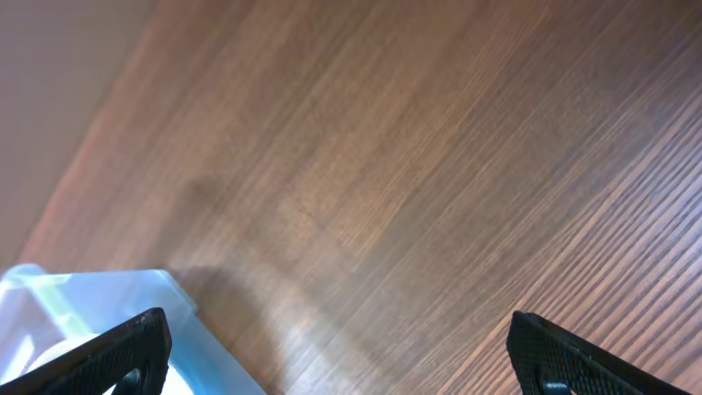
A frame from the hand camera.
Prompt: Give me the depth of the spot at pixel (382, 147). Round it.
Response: 13in

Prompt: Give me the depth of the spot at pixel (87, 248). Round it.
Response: 17in

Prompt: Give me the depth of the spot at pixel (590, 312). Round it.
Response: 10in

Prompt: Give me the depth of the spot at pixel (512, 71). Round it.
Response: 11in

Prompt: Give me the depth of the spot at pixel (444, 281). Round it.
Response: 12in

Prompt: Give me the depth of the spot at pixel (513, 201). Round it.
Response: 11in

